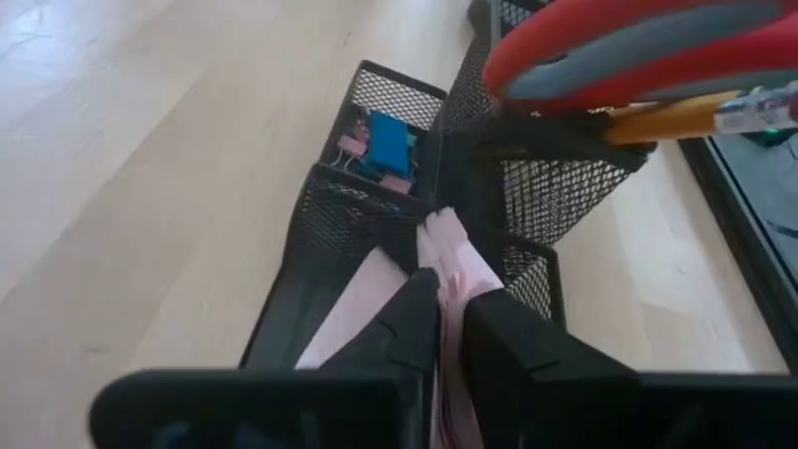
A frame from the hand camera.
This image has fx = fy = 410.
(1) 0.9 cm wide hole, the blue eraser located at column 387, row 156 pass or not
(Y/N)
Solution: N
(2) I want the one farther from the camera, the blue eraser located at column 387, row 156 or the organizer located at column 353, row 217. Reply in plain English.
Solution: Between the organizer located at column 353, row 217 and the blue eraser located at column 387, row 156, the one that lies farther from the camera is the blue eraser.
